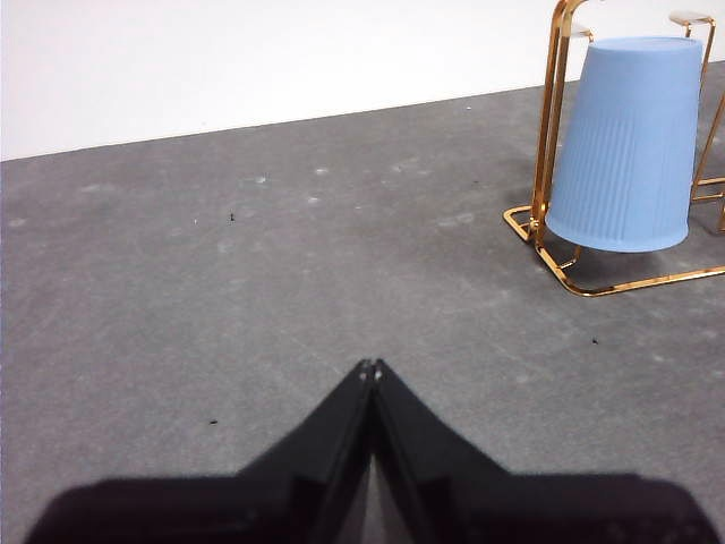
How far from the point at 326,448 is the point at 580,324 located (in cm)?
26.7

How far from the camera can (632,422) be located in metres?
0.254

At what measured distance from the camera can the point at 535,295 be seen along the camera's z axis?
34.3 cm

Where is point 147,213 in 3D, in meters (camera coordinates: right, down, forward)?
(-0.212, -0.056, 0.491)

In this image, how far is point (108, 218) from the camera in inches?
19.28

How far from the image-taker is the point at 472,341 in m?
0.311

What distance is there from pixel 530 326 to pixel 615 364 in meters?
0.051

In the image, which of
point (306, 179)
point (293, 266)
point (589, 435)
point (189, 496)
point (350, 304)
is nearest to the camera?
point (189, 496)

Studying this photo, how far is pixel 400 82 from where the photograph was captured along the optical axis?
0.704m

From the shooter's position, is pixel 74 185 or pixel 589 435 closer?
pixel 589 435

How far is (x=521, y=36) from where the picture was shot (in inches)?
27.77

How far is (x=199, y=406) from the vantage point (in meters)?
0.285

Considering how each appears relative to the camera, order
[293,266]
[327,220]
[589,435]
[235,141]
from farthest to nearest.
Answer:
[235,141] → [327,220] → [293,266] → [589,435]

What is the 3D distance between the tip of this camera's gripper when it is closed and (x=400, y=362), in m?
0.172

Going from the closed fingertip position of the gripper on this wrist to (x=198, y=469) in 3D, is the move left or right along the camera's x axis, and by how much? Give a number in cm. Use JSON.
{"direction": "left", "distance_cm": 8.4}

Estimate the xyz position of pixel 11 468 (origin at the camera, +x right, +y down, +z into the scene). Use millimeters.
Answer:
(-182, 99, 260)

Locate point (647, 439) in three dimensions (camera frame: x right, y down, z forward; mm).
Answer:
(131, 79, 246)

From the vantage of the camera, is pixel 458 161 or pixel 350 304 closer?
pixel 350 304

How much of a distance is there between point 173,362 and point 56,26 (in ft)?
1.633

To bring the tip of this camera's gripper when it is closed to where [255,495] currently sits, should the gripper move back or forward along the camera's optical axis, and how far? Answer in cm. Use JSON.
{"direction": "back", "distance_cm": 7.8}

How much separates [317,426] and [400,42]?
2.207 feet

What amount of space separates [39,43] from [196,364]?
0.510m

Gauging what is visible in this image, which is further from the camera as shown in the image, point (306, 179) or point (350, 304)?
point (306, 179)

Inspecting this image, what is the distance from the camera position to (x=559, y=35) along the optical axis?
0.308 meters

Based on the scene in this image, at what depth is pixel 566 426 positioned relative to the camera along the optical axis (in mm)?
255

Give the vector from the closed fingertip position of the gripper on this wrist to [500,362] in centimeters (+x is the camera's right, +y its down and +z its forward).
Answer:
(7.4, 2.4, 16.3)

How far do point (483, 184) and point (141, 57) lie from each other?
44.3cm
